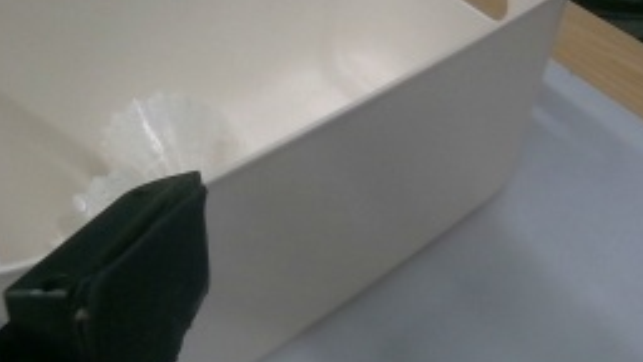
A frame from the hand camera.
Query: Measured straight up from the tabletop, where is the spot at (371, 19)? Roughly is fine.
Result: 4 cm
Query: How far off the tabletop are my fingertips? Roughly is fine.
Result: 17 cm
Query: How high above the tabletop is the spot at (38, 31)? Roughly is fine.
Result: 10 cm
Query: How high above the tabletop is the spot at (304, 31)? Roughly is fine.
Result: 3 cm
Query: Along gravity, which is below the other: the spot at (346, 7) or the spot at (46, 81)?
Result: the spot at (346, 7)
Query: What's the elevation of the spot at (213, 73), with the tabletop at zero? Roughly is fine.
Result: 3 cm
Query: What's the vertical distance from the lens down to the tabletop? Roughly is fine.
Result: 26 cm
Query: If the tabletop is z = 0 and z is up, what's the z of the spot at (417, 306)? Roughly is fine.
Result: 0 cm
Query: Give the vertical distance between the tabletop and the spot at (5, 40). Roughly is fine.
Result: 10 cm
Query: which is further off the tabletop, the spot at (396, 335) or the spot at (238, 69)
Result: the spot at (238, 69)
